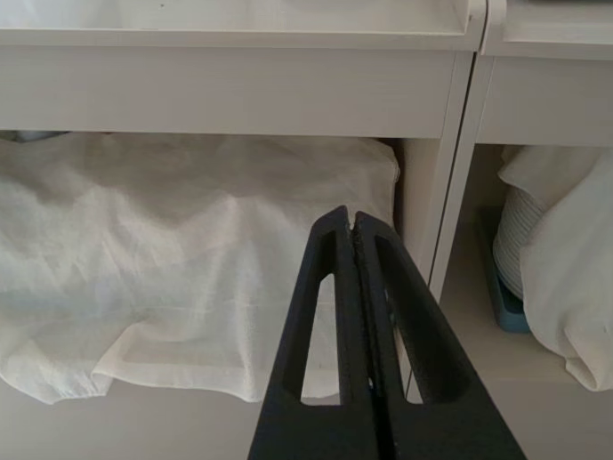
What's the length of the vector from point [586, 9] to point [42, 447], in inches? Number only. 41.5
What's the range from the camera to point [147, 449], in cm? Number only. 99.9
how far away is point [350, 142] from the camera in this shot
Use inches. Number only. 32.9
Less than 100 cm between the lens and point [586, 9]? yes
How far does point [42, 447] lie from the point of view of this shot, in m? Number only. 1.014
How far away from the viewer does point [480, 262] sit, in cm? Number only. 97.2
